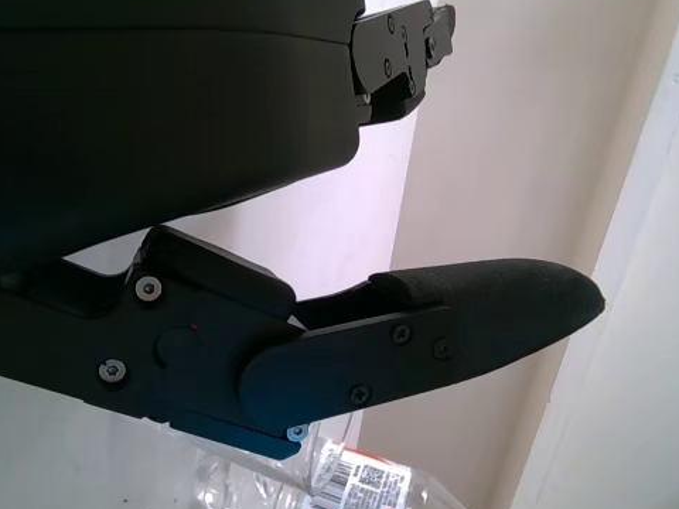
Input: Distance of the spot at 508,13 from the lens? (Unit: inches) Just the number.
Output: 19.5
Input: What is the distance between the camera and the spot at 651,364? (Unit: inches) Just the number.
Output: 23.4
Input: What is the distance between the camera and the spot at 616,502? (Unit: inches) Just the number.
Output: 26.0
Input: Which one is deeper in the image, the spot at 442,436 or the spot at 517,58?
Output: spot at 442,436
Input: For the spot at 446,453 and the spot at 625,19, whose distance to the camera is larger?
Output: spot at 446,453
Input: Please estimate how far the spot at 625,19 lies from the spot at 517,58. (Unit: inches) Just the number.
Output: 3.4
